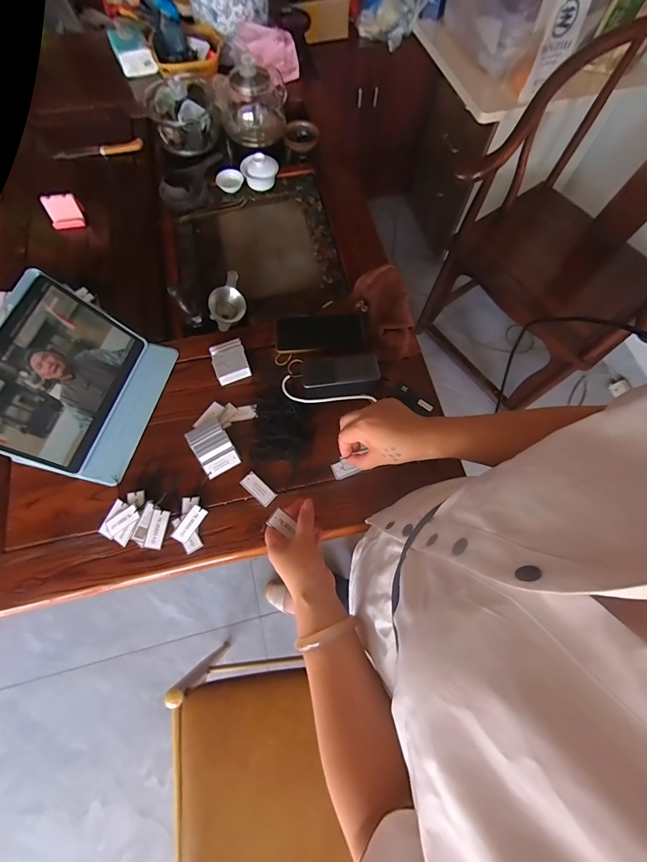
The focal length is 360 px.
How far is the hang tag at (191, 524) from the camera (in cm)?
56.4
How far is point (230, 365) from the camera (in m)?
0.648
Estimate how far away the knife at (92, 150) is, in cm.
89.2
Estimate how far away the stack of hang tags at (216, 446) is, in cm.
60.7
